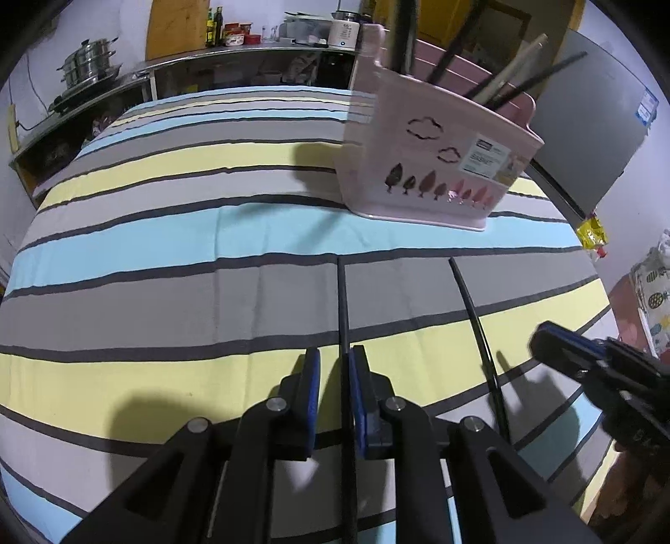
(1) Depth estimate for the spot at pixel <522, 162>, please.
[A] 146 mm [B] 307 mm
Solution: A
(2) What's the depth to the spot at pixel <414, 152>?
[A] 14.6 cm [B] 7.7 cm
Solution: A
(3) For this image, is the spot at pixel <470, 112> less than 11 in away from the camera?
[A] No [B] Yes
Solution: B
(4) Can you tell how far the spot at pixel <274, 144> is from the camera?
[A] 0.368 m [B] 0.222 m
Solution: B
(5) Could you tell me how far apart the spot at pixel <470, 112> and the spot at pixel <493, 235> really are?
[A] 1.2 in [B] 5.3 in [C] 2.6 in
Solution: B
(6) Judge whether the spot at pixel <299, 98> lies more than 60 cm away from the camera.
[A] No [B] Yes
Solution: A
